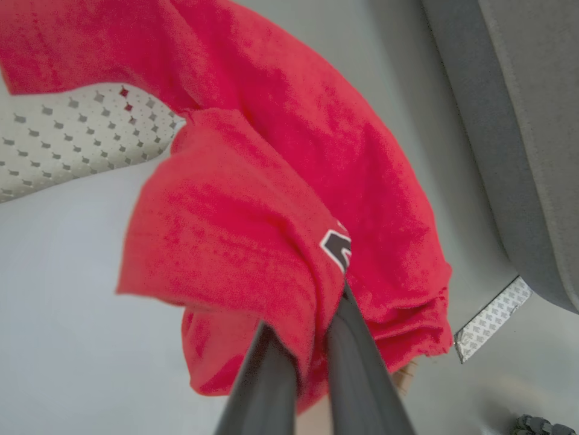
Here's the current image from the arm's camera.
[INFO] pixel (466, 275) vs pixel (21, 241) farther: pixel (466, 275)
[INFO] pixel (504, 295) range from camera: 39.9 cm
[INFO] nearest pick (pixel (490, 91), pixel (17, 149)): pixel (17, 149)
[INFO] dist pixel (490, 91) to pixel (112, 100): 34.6 cm
